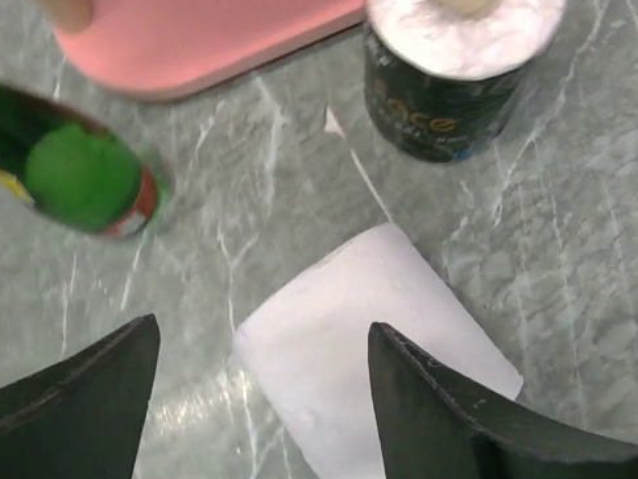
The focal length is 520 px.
(1) Am I, at my fingertips, closer than 12 cm to the green bottle at pixel (x=61, y=148)?
Solution: No.
